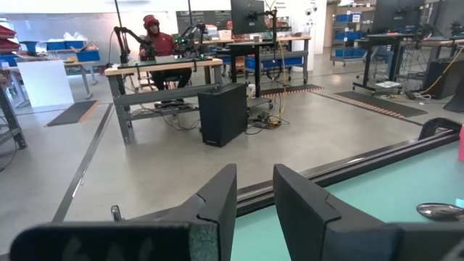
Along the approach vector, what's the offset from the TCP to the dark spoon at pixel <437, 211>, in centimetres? Roughly 16.7 centimetres.
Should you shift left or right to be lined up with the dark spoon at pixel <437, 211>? Right.
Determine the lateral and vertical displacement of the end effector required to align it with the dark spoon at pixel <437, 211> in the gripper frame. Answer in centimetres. Right: 26.8 centimetres / down: 15.5 centimetres.
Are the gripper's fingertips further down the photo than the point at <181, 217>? No.
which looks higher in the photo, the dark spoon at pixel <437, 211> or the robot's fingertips The robot's fingertips.
